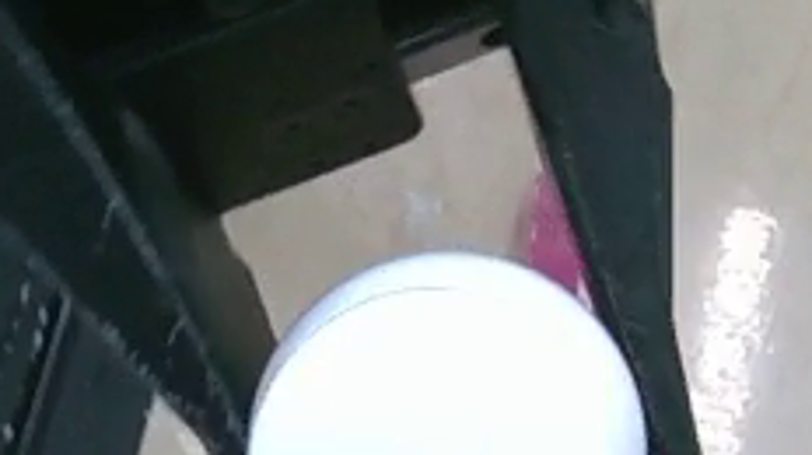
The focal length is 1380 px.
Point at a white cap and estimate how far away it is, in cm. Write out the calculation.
Position in the image: (449, 435)
Opposite edges: (250, 451), (645, 451)
Span in the image = 645 - 250 = 395 px
Actual span ≈ 4.3 cm
Depth = focal length × actual span / span in the image = 1380 × 4.3 / 395 = 15.0 cm
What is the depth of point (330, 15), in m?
0.199
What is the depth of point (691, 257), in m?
0.463
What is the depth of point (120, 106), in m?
0.195
